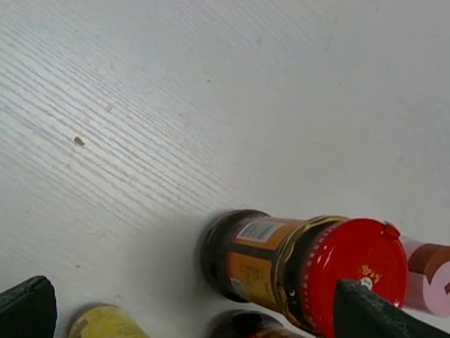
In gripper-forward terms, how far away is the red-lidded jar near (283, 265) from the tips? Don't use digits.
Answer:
seventy-one millimetres
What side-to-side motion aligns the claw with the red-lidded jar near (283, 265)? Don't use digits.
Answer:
right forty-three millimetres
